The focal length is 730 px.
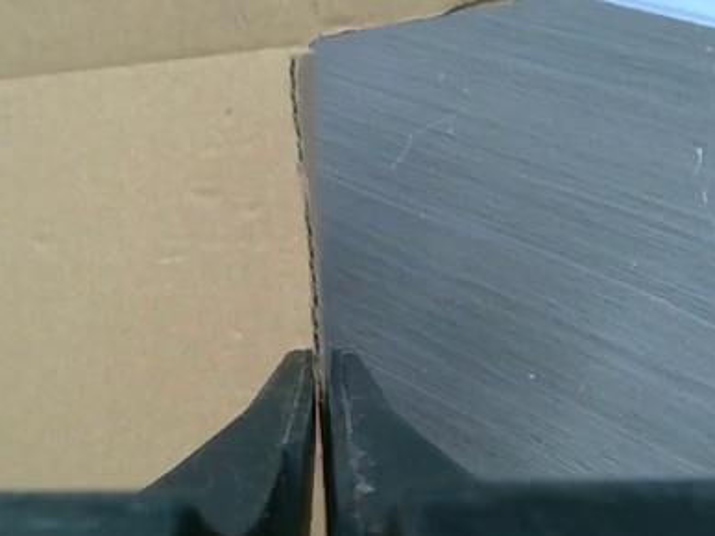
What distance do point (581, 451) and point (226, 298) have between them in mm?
201

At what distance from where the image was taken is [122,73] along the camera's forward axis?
185 mm

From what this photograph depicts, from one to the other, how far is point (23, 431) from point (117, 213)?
69 millimetres

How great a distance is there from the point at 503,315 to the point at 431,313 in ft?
0.12

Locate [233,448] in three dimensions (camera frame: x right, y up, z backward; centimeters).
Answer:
(-1.6, -2.3, -9.2)

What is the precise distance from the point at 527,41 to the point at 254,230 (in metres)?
0.35

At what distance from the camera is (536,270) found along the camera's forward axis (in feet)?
1.22

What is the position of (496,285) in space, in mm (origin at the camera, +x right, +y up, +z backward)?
(70, -9, -371)

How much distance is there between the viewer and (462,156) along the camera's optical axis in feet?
1.40

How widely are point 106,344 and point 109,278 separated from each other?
0.71 inches

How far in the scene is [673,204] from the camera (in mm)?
382

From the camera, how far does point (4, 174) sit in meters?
0.20

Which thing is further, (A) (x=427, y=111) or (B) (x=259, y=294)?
(A) (x=427, y=111)

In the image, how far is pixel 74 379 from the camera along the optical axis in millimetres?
194

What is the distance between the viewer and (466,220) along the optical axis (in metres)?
0.40

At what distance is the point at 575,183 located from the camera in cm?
40.0

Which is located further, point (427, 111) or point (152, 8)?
point (427, 111)

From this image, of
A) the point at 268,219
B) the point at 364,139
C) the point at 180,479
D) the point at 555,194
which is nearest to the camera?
the point at 180,479

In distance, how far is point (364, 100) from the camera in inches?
18.44

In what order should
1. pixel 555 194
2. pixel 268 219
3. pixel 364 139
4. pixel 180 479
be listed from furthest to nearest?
pixel 364 139 → pixel 555 194 → pixel 268 219 → pixel 180 479

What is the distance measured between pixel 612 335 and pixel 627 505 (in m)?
0.33

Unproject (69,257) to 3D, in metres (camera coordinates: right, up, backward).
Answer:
(-0.078, 0.003, -0.193)
